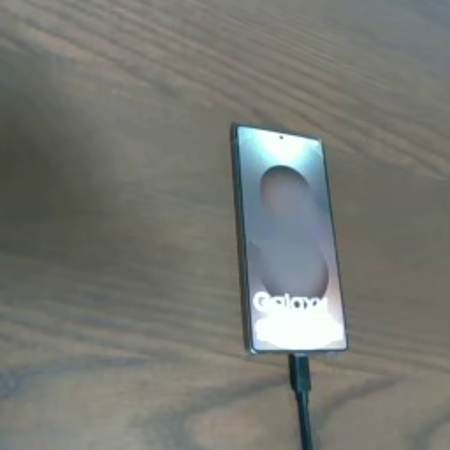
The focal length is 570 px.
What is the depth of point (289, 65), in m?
0.466
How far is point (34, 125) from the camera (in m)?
0.340
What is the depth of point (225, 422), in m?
0.340
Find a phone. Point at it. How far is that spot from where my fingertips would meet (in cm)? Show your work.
Where the fingertips would meet: pixel (224, 416), depth ≈ 9.5 cm
Phone: pixel (282, 188), depth ≈ 41.2 cm
Forward = object depth − fingertip depth = 41.2 − 9.5 = 31.7 cm
Right of the fingertips ≈ 3.9 cm
Down from the fingertips ≈ -5.2 cm
Straight-line distance = √(forward² + right² + down²) = √(31.7² + 3.9² + (-5.2)²) = 32.4 cm
